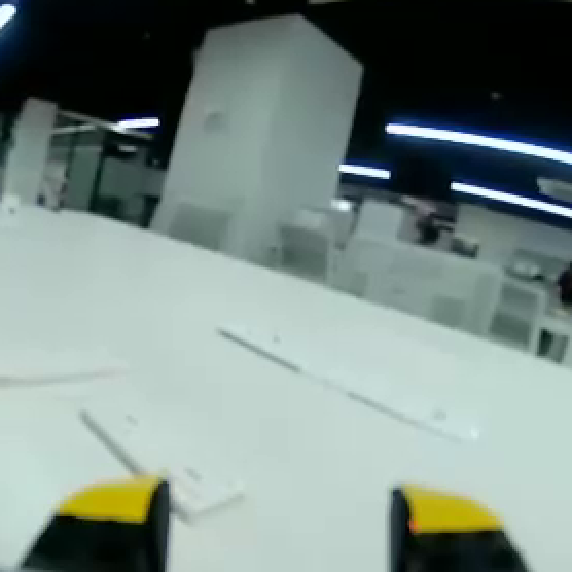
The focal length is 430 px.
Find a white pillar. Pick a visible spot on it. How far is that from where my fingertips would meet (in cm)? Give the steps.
Where the fingertips would meet: pixel (306, 456), depth ~ 12.8 cm
White pillar: pixel (272, 93), depth ~ 293.9 cm
Ahead = object depth - fingertip depth = 293.9 - 12.8 = 281.1 cm
Right of the fingertips ~ 0.2 cm
Down from the fingertips ~ -140.9 cm
Total distance = sqrt(ahead**2 + right**2 + down**2) = sqrt(281.1**2 + 0.2**2 + (-140.9)**2) = 314.4 cm
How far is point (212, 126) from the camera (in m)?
3.237
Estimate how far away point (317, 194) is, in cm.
344.5
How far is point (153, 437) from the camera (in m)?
0.220
